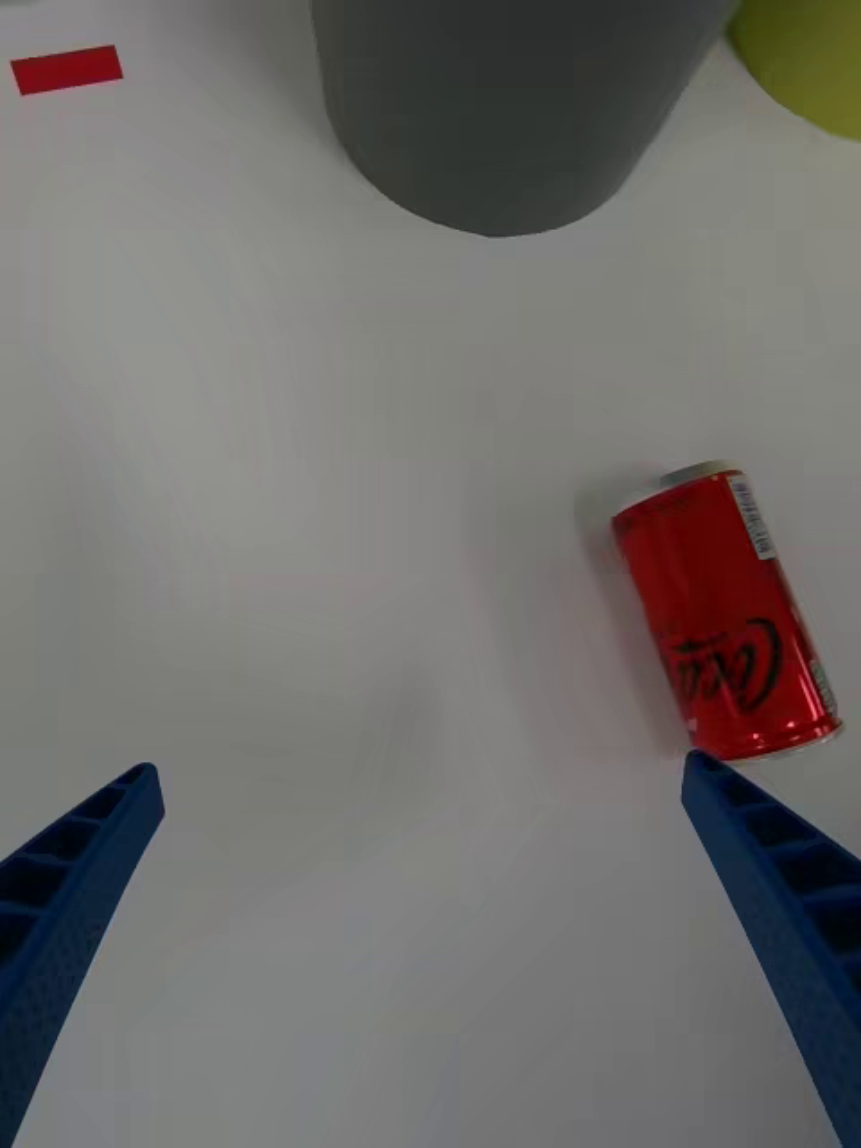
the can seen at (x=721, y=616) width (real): 50 millimeters
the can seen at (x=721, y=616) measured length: 103 millimeters
